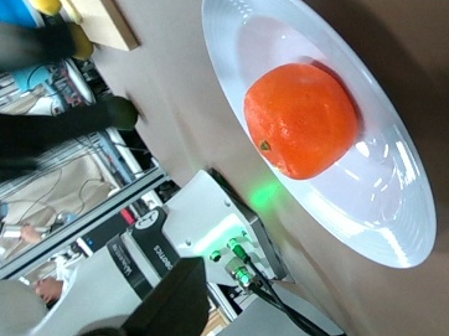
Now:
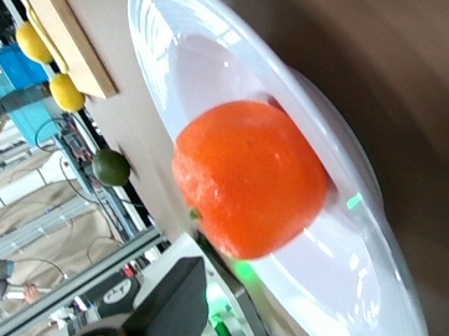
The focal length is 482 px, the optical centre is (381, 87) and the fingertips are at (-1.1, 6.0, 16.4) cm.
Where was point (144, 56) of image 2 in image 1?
[211, 28]
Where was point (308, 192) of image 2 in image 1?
[345, 132]
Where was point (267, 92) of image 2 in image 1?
[313, 57]
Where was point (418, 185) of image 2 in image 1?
[429, 126]
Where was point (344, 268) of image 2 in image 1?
[368, 187]
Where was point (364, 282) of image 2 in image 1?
[384, 195]
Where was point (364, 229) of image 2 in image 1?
[387, 157]
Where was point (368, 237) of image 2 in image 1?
[391, 162]
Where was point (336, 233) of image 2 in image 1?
[361, 163]
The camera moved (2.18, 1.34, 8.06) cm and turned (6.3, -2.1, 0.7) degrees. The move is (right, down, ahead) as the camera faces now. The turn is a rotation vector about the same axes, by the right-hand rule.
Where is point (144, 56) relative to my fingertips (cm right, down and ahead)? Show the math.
Same point in image 1: (211, 28)
Lens distortion: small
Without the rotation = (211, 28) rotated by (-6.3, 2.1, -0.7) degrees = (231, 84)
Shift in x = 231 - 144 = 87 px
Pixels from centre = 231 - 381 = -150 px
Depth = (focal length × move right - pixels from centre × move ahead) / shift = (482 × 2.18 - (-150) × 8.06) / 87 = (1050.76 - (-1209)) / 87 = 2259.76 / 87 = 26.0 cm
Right of the camera = (x - centre x) × depth / focal length = (144 - 381) × 26.0 / 482 = -12.8 cm
Down from the camera = (y - centre y) × depth / focal length = (56 - 87) × 26.0 / 482 = -1.7 cm
Offset = (right, down, depth) - fingertips = (-12.8, -1.7, 26.0) - (-1.1, 6.0, 16.4) = (-11.7, -7.7, 9.6) cm
Between the fingers? no
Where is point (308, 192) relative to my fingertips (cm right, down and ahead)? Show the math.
Same point in image 1: (345, 132)
Lens distortion: small
Without the rotation = (345, 132) rotated by (-6.3, 2.1, -0.7) degrees = (363, 186)
Shift in x = 363 - 308 = 55 px
Pixels from centre = 363 - 381 = -18 px
Depth = (focal length × move right - pixels from centre × move ahead) / shift = (482 × 2.18 - (-18) × 8.06) / 55 = (1050.76 - (-145.08)) / 55 = 1195.84 / 55 = 21.7 cm
Right of the camera = (x - centre x) × depth / focal length = (308 - 381) × 21.7 / 482 = -3.3 cm
Down from the camera = (y - centre y) × depth / focal length = (192 - 87) × 21.7 / 482 = 4.7 cm
Offset = (right, down, depth) - fingertips = (-3.3, 4.7, 21.7) - (-1.1, 6.0, 16.4) = (-2.2, -1.3, 5.3) cm
Between the fingers? no
